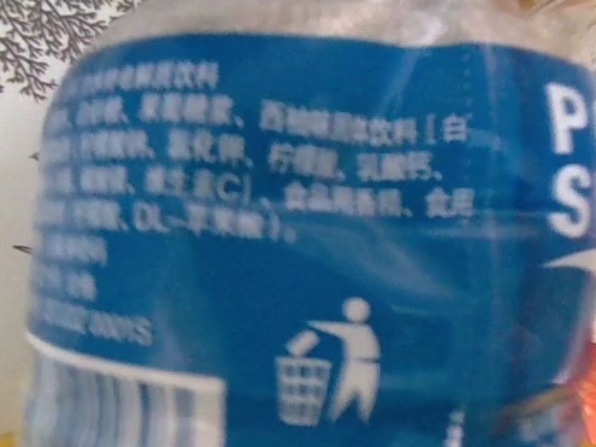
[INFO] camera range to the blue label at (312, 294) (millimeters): 58
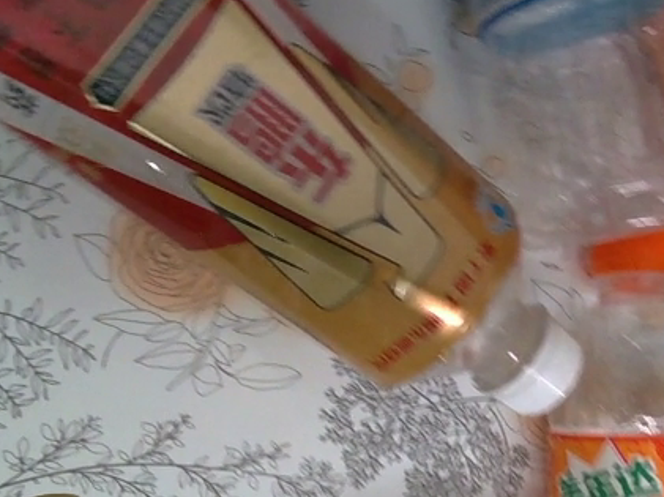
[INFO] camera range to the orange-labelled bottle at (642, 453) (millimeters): 174
